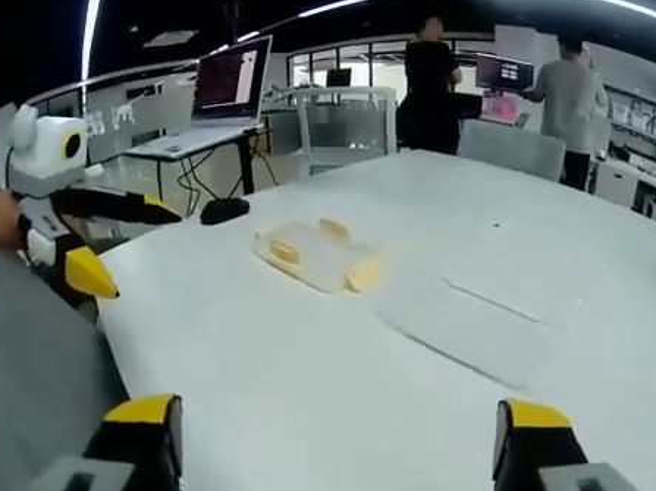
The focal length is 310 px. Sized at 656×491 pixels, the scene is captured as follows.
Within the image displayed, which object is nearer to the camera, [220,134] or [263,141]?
[220,134]

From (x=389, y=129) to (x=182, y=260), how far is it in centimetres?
111.9

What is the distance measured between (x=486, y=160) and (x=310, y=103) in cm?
79.1

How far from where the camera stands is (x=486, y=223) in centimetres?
49.4

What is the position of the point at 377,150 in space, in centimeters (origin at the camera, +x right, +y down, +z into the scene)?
(22.7, -43.7, 135.6)

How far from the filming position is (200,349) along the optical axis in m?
0.279

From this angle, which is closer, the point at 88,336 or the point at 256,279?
the point at 88,336

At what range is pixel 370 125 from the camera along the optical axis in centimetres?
130.2

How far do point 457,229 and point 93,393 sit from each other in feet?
1.788

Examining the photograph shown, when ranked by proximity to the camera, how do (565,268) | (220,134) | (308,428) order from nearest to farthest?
1. (308,428)
2. (565,268)
3. (220,134)

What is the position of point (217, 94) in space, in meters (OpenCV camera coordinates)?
(-0.315, -0.432, 0.768)

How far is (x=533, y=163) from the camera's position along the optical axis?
916 mm

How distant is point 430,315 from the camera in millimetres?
306

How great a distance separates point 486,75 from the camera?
8.285 ft

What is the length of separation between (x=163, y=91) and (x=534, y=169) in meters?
5.633

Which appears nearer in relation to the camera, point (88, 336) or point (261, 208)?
point (88, 336)

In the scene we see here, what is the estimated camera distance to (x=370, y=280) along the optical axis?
37.1 cm

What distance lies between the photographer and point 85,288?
169 millimetres

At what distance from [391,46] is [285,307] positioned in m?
5.168

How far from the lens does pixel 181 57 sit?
436.3 centimetres

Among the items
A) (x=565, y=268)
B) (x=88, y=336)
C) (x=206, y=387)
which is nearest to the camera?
(x=206, y=387)

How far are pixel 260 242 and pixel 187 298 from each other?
0.153 metres

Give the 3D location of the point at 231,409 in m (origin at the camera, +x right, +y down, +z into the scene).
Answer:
(-0.080, 0.134, 0.218)
